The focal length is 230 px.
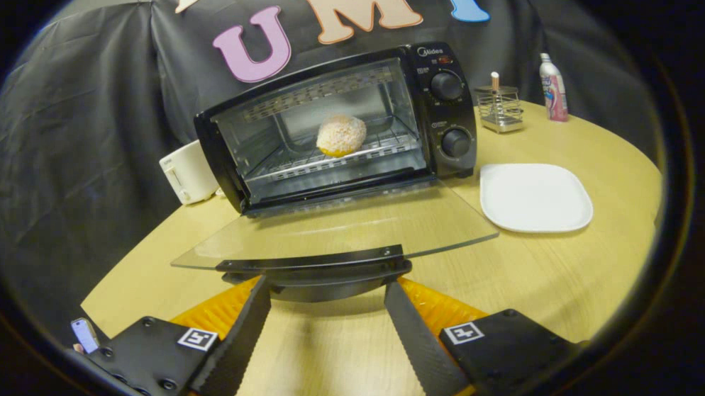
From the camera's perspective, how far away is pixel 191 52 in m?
0.571

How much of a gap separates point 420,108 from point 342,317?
0.249 meters

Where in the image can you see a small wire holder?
(499, 107)

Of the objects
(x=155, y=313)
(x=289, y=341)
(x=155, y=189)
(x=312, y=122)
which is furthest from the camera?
(x=155, y=189)

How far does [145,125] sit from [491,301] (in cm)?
108.1

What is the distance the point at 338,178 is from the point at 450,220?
16.7cm

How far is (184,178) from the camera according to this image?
474 mm

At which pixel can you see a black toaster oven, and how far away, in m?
(447, 114), 0.228 m

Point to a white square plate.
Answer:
[534,197]

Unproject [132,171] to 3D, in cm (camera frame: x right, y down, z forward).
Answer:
(-77.6, -9.8, 54.1)

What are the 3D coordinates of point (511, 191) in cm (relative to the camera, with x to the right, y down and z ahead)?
(19.0, -0.6, 22.9)

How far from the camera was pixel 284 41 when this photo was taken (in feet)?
1.860

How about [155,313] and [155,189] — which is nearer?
[155,313]

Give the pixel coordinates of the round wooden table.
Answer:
(578, 272)

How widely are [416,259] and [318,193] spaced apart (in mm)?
162

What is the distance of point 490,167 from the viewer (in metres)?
0.277

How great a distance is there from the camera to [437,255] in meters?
0.202

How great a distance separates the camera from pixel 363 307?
17.1cm

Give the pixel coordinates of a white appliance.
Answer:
(188, 171)

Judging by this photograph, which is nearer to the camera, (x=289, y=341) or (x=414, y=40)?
(x=289, y=341)

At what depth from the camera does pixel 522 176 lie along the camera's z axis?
0.238 meters

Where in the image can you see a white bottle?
(553, 88)

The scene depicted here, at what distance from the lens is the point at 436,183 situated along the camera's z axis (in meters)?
0.286
